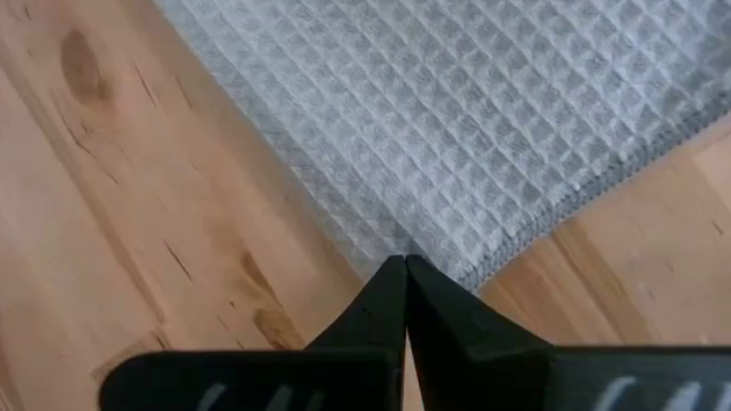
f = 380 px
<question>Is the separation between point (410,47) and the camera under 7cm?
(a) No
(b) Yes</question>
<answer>a</answer>
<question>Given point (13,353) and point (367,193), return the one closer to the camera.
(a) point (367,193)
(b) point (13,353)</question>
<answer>a</answer>
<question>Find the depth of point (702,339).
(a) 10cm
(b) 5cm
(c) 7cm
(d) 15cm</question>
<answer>a</answer>
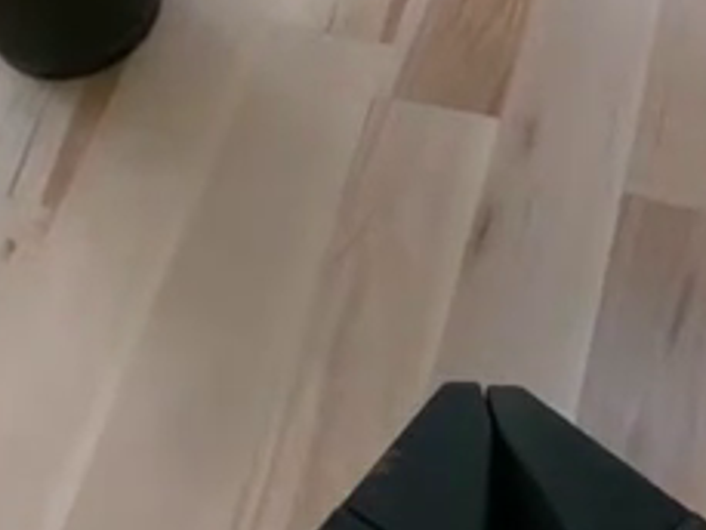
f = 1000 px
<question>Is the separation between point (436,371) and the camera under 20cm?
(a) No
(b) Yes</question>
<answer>a</answer>
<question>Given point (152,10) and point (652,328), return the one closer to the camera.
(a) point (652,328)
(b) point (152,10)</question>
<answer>a</answer>
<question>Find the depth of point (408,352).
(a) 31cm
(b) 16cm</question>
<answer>a</answer>
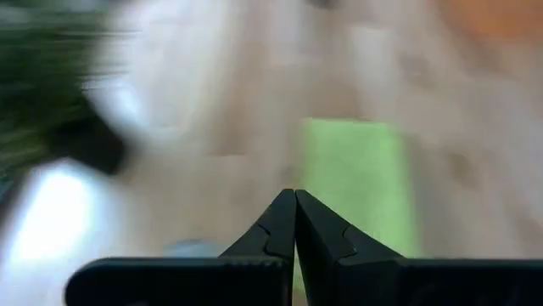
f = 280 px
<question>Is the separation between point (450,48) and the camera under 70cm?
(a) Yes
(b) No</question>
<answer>a</answer>
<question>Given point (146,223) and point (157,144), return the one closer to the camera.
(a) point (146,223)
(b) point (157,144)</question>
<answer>a</answer>
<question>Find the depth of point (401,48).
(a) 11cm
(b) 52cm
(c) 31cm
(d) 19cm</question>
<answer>c</answer>
